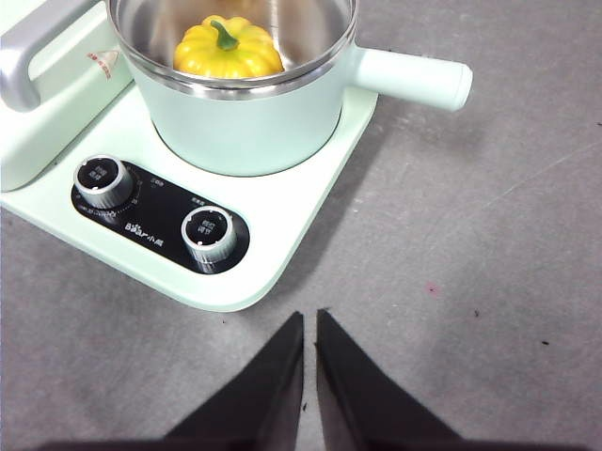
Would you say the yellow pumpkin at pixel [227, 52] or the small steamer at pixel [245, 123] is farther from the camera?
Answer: It would be the yellow pumpkin.
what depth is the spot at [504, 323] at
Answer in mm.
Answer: Approximately 327 mm.
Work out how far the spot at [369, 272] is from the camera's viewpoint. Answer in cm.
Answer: Somewhere near 34.3 cm.
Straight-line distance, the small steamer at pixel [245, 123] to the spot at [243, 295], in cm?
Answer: That's roughly 10.9 cm.
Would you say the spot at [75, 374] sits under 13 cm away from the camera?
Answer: No.
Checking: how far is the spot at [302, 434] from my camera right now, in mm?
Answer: 285 mm, roughly.
